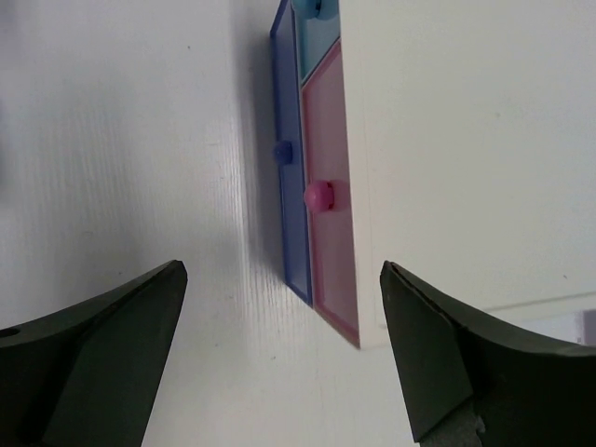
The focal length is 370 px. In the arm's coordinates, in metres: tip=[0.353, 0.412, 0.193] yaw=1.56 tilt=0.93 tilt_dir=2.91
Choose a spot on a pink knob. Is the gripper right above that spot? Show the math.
Pink knob: at (319, 199)
Where the gripper would land: (236, 249)
Offset right in the image ≈ 0.033 m
Offset up in the image ≈ 0.034 m
Image right, in the arm's axes = (cos(yaw), sin(yaw)) = (cos(1.56), sin(1.56)) = (0.011, 1.000)
Image up, in the arm's axes = (-sin(yaw), cos(yaw)) = (-1.000, 0.011)
Move = offset right · image right + offset up · image up = 0.033 · (0.011, 1.000) + 0.034 · (-1.000, 0.011) = (-0.034, 0.033) m
Goal = tip + move = (0.353, 0.412) + (-0.034, 0.033) = (0.319, 0.445) m
Distance to move = √((-0.034)² + 0.033²) = 0.047 m
Lined up (within 0.02 m)? 0.047 ≥ 0.02, so no
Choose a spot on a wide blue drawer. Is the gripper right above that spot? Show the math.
Wide blue drawer: at (289, 148)
Where the gripper would land: (236, 249)
Offset right in the image ≈ 0.034 m
Offset up in the image ≈ 0.080 m
Image right, in the arm's axes = (cos(yaw), sin(yaw)) = (cos(1.56), sin(1.56)) = (0.011, 1.000)
Image up, in the arm's axes = (-sin(yaw), cos(yaw)) = (-1.000, 0.011)
Move = offset right · image right + offset up · image up = 0.034 · (0.011, 1.000) + 0.080 · (-1.000, 0.011) = (-0.080, 0.035) m
Goal = tip + move = (0.353, 0.412) + (-0.080, 0.035) = (0.273, 0.447) m
Distance to move = √((-0.080)² + 0.035²) = 0.087 m
Lined up (within 0.02 m)? 0.087 ≥ 0.02, so no
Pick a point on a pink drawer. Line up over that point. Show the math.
Pink drawer: at (323, 102)
Where the gripper would land: (236, 249)
Offset right in the image ≈ 0.036 m
Offset up in the image ≈ 0.090 m
Image right, in the arm's axes = (cos(yaw), sin(yaw)) = (cos(1.56), sin(1.56)) = (0.011, 1.000)
Image up, in the arm's axes = (-sin(yaw), cos(yaw)) = (-1.000, 0.011)
Move = offset right · image right + offset up · image up = 0.036 · (0.011, 1.000) + 0.090 · (-1.000, 0.011) = (-0.090, 0.037) m
Goal = tip + move = (0.353, 0.412) + (-0.090, 0.037) = (0.263, 0.449) m
Distance to move = √((-0.090)² + 0.037²) = 0.097 m
Lined up already (within 0.02 m)? 0.097 ≥ 0.02, so no
